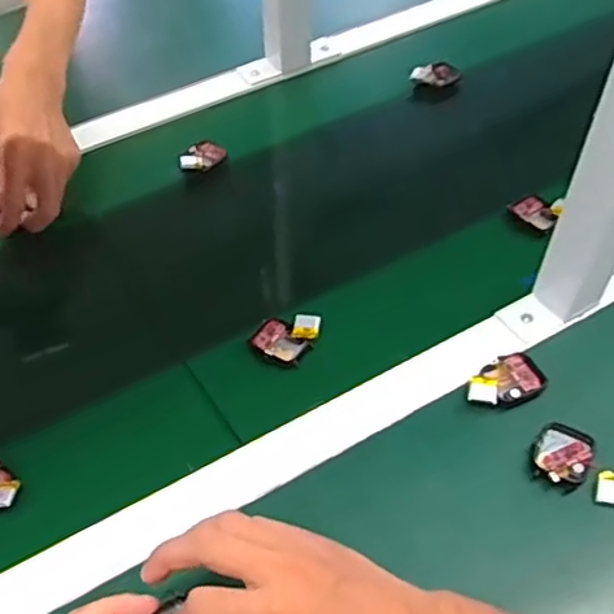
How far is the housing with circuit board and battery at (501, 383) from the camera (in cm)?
55.2
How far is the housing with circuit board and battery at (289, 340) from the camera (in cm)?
58.6
